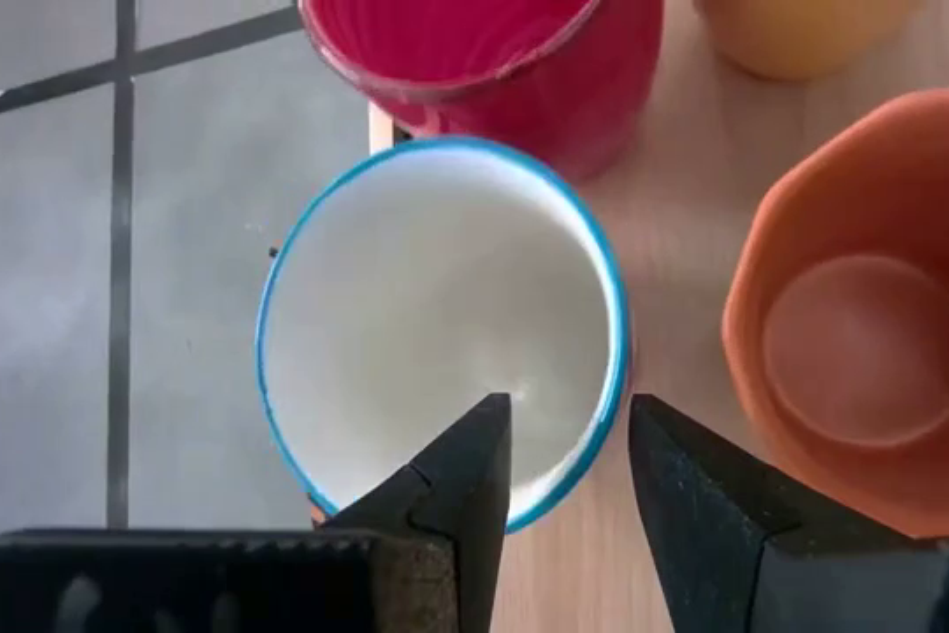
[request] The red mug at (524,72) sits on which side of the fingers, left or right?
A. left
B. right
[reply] A.
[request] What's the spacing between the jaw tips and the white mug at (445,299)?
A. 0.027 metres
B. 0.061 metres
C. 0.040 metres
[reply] C.
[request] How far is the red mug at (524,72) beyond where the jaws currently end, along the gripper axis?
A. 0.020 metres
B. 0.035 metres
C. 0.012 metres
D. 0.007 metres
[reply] B.
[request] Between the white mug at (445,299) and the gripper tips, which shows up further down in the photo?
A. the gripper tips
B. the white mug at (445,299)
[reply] A.
